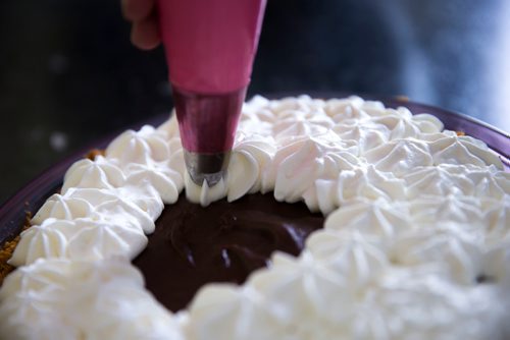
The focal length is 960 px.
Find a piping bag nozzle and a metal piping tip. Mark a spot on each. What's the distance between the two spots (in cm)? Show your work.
Piping bag nozzle: at (207, 131), depth ≈ 53.0 cm
Metal piping tip: at (206, 167), depth ≈ 54.8 cm
Offset in the image plane ≈ 2.0 cm
Depth offset = 54.8 - 53.0 = 1.8 cm
Total distance = √(offset in the image plane² + depth offset²) = √(2.0² + 1.8²) = 2.7 cm
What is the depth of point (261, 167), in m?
0.57
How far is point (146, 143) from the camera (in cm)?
61.8
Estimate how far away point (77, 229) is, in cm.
54.2
